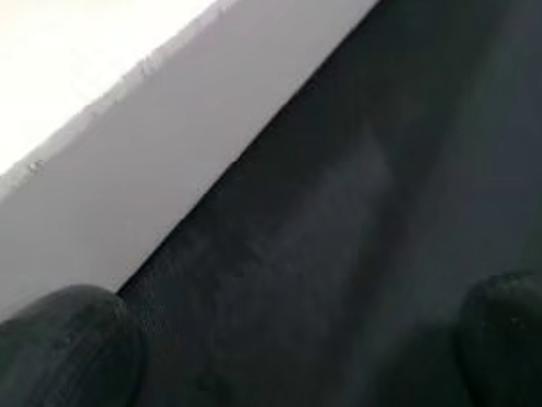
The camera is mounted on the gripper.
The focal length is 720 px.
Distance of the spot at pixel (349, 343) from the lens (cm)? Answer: 10.5 cm
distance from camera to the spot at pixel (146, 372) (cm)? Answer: 9.7 cm
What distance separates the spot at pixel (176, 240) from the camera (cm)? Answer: 11.7 cm
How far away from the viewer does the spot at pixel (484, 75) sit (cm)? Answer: 15.5 cm
